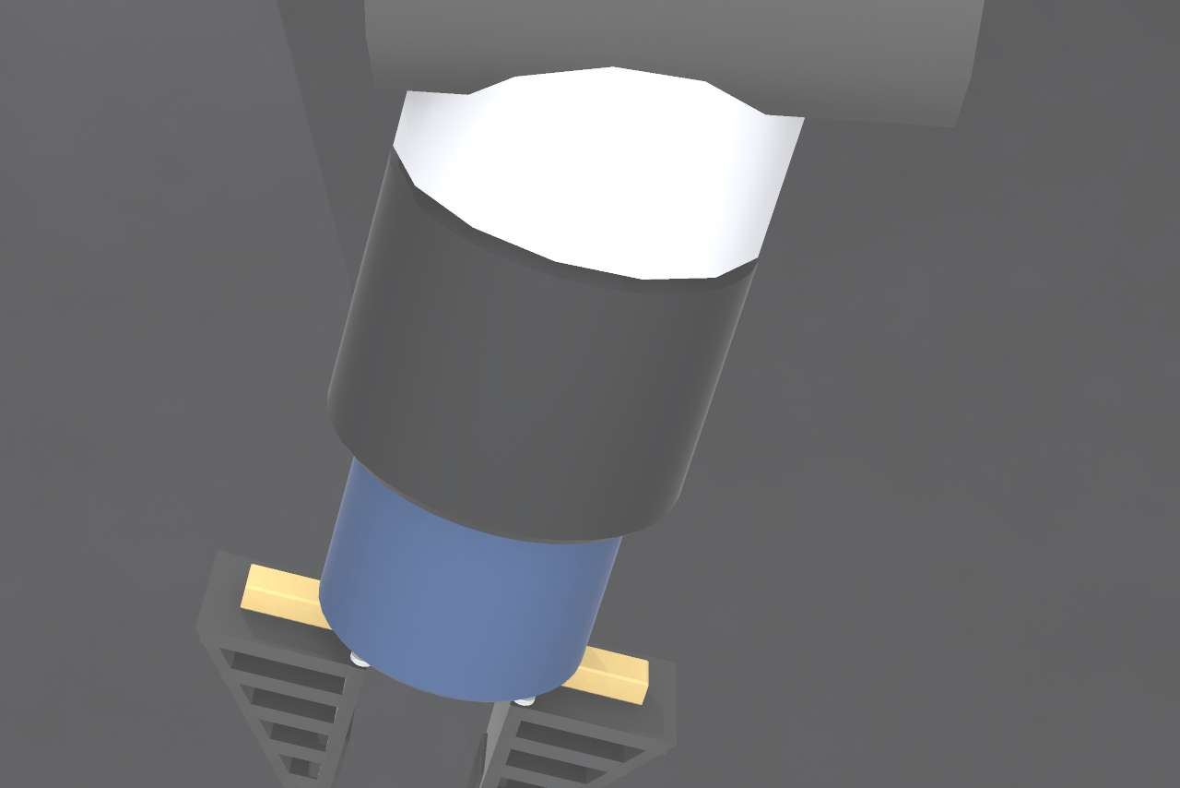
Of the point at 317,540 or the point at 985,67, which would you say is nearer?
the point at 317,540

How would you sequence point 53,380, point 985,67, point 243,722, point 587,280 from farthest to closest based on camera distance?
point 985,67
point 53,380
point 243,722
point 587,280

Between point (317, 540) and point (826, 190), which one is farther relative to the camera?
point (826, 190)

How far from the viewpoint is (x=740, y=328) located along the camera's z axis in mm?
915

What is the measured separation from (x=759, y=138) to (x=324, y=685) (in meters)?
0.157

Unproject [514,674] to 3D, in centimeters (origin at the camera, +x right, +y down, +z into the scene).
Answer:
(-1.5, 5.7, 53.7)

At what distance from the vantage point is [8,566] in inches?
34.09

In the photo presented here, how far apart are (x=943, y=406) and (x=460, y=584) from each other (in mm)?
406

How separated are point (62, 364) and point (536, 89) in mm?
469

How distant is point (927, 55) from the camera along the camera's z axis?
17.87 inches

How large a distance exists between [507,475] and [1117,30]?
54.6cm

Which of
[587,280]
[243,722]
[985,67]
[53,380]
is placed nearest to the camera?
[587,280]

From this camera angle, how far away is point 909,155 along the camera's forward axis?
953 millimetres

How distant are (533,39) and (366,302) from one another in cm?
7.7

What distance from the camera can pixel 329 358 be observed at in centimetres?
90.7

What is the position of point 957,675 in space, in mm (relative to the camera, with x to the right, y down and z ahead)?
(118, 90, 852)

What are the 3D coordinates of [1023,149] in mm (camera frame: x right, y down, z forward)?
(156, -88, 955)

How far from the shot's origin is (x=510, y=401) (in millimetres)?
495

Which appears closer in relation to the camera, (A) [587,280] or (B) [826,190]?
(A) [587,280]

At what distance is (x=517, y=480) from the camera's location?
502 mm

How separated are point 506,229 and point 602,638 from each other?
390 mm

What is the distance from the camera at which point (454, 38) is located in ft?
1.503

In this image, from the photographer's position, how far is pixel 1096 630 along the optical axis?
0.860 m
